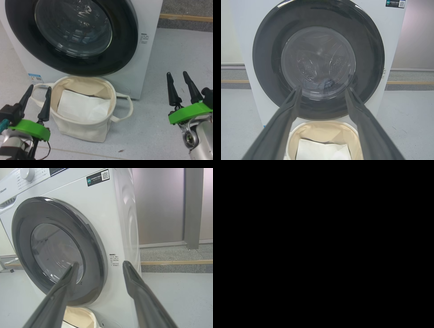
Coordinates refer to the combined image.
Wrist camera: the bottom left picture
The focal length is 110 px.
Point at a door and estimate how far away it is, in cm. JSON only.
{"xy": [92, 262], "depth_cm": 38.4}
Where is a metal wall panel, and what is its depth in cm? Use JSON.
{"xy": [160, 201], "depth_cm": 103.1}
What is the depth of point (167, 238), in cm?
113.8
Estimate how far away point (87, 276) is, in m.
0.427
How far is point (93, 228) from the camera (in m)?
0.370
